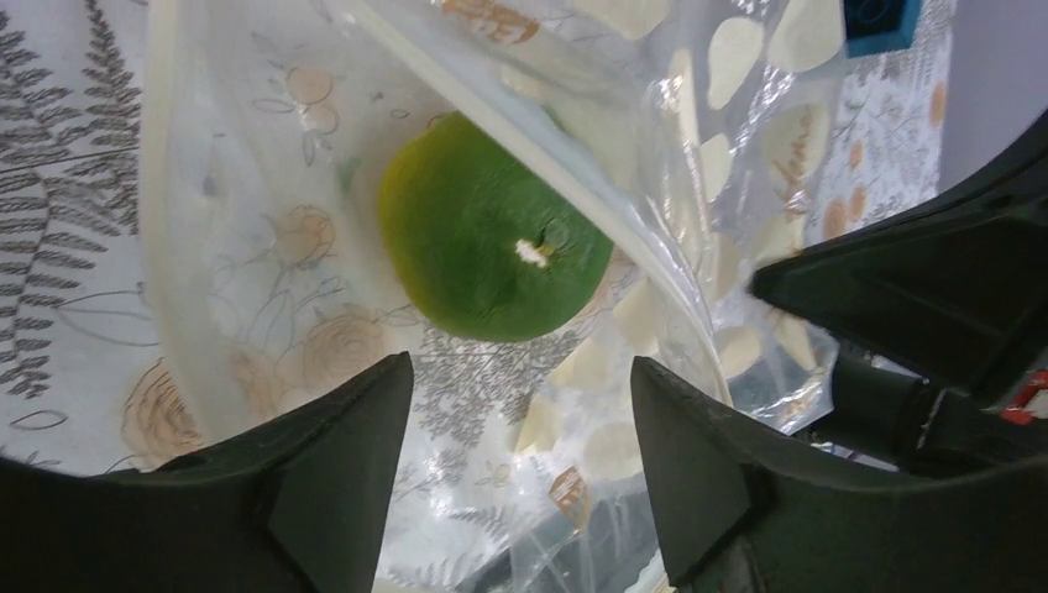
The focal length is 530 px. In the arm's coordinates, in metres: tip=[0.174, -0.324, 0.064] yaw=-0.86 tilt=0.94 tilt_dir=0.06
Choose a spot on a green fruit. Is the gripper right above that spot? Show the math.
Green fruit: pixel (494, 241)
Going straight down, the gripper lands at: (424, 334)
Error right in the image ≈ 0.000 m
Error up in the image ≈ 0.035 m
Image right, in the arm's axes = (cos(yaw), sin(yaw)) = (cos(-0.86), sin(-0.86)) = (0.652, -0.758)
Image up, in the arm's axes = (-sin(yaw), cos(yaw)) = (0.758, 0.652)
Move = error right × image right + error up × image up = 0.000 × (0.652, -0.758) + 0.035 × (0.758, 0.652) = (0.027, 0.023) m
Goal = tip + move = (0.174, -0.324) + (0.027, 0.023) = (0.201, -0.301) m
Length of the move = √(0.027² + 0.023²) = 0.035 m
Lined up (within 0.02 m)? 0.035 ≥ 0.02, so no
